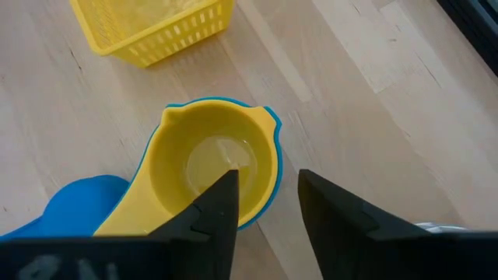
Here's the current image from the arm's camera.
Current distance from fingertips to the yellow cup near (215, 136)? About 3.8 inches
